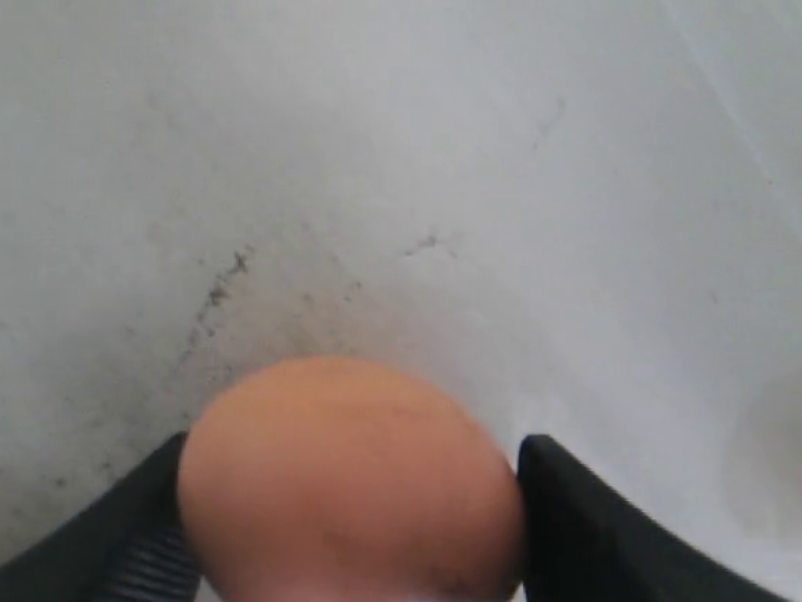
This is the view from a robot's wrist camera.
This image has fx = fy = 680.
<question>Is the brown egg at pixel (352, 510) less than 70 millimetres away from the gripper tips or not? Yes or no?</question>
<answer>yes</answer>
